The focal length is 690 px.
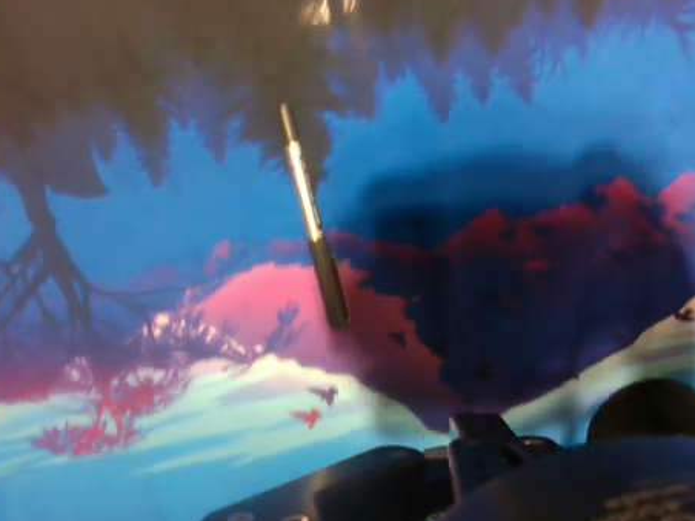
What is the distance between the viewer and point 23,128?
1.307 ft

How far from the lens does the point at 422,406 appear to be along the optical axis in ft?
1.458

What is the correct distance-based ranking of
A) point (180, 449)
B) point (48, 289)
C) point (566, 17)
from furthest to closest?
point (180, 449) > point (48, 289) > point (566, 17)

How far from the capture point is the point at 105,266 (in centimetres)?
42.0

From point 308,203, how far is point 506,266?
0.413 ft

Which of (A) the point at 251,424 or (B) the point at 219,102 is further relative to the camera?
(A) the point at 251,424

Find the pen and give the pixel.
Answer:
(315, 219)

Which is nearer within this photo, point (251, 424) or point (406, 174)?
point (406, 174)

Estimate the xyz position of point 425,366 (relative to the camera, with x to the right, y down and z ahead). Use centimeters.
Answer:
(4.9, 6.7, 43.7)

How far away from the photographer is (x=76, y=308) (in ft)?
1.399

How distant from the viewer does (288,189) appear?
1.338 ft

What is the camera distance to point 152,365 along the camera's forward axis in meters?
0.436

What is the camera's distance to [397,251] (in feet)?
1.370

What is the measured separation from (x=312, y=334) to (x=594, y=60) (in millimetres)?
229

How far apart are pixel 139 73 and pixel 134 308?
0.455 ft

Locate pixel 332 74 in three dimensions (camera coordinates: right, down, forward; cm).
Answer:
(-0.8, -10.4, 39.1)

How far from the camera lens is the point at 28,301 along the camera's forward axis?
425 millimetres

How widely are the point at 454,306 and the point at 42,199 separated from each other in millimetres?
252
